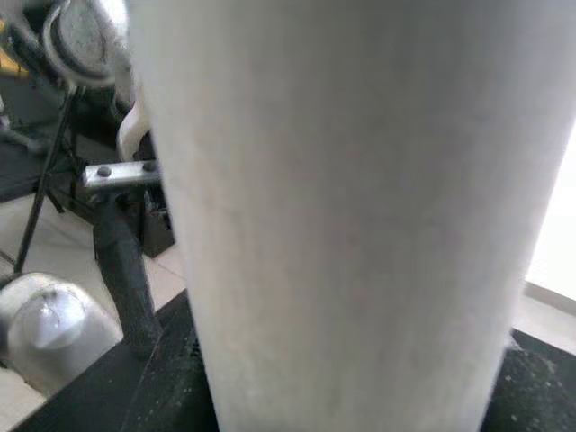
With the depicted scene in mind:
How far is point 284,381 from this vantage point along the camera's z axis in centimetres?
5.6

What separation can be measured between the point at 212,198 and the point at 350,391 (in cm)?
3.6

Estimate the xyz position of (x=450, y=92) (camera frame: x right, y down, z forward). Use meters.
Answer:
(0.016, -0.012, 0.036)

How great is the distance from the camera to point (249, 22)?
0.114 feet

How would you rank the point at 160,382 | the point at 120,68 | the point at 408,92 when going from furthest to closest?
the point at 120,68 > the point at 160,382 > the point at 408,92

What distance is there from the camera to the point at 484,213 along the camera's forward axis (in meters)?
0.043

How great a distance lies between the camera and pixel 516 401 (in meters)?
0.061

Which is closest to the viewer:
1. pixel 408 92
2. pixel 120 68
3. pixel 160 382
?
pixel 408 92

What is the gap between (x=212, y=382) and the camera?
0.200 feet

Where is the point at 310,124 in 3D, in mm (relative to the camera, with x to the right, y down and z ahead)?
(2, -9, 38)

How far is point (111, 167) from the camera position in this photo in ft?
0.570

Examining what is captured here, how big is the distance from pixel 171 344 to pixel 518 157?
0.204ft

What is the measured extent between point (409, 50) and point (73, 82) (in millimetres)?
313

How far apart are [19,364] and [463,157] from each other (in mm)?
394

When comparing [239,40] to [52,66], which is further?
[52,66]

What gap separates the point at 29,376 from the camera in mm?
319

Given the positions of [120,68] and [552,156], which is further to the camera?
[120,68]

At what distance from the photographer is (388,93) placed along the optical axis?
0.036 m

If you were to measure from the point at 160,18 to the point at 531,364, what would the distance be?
7.9 cm

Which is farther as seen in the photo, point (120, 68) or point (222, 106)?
point (120, 68)

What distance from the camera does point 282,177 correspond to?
41 millimetres

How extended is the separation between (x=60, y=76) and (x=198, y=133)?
299mm

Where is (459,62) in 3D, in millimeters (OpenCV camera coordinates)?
(16, -14, 35)
